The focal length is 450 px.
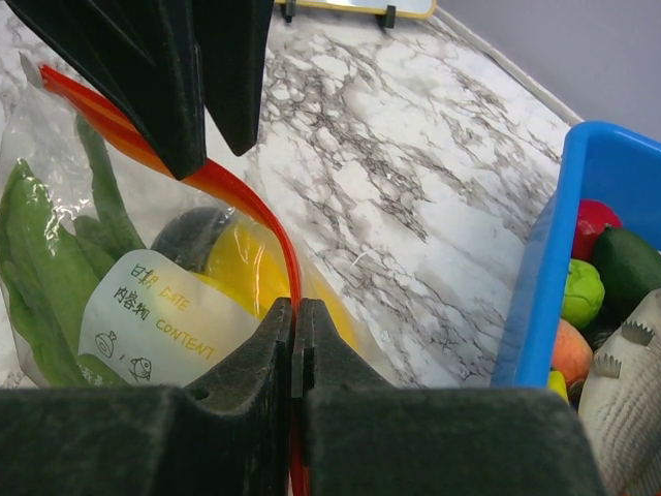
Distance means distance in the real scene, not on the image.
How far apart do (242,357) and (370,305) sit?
316mm

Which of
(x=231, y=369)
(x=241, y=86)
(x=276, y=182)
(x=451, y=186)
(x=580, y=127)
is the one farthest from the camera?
(x=451, y=186)

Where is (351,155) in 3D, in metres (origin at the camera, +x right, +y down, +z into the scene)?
(0.024, -0.104, 0.507)

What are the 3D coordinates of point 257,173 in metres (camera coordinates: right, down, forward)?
(-0.076, -0.078, 0.467)

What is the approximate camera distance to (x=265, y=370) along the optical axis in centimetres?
8.5

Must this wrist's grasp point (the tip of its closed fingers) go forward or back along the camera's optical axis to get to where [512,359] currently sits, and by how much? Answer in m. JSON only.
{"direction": "forward", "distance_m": 0.178}

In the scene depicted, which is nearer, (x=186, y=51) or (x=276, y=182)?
(x=186, y=51)

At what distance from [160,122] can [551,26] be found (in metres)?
0.676

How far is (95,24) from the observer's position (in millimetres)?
135

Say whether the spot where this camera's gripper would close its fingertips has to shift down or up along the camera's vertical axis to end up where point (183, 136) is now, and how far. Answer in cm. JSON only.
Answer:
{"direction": "up", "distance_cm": 5.5}

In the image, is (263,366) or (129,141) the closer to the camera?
(263,366)

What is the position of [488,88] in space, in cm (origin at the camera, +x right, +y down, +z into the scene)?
(22.3, -22.6, 63.9)

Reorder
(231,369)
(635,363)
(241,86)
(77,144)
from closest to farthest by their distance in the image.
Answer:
1. (231,369)
2. (241,86)
3. (77,144)
4. (635,363)

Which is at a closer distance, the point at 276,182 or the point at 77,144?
the point at 77,144

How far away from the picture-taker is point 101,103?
0.524 ft

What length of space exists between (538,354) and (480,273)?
0.194 meters

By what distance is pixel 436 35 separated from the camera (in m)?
0.699

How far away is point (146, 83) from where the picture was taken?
13.7 centimetres

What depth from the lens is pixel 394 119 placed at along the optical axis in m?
0.559

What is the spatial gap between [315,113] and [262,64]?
392 millimetres

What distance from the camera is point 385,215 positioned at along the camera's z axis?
46.6 centimetres

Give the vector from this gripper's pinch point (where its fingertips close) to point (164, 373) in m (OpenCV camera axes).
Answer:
(-0.047, 0.024, 0.004)

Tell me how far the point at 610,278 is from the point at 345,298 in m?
0.224

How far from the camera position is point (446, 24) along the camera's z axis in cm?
72.6

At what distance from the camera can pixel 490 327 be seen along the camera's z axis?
41.4cm

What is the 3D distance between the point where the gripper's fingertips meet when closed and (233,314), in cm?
2.6
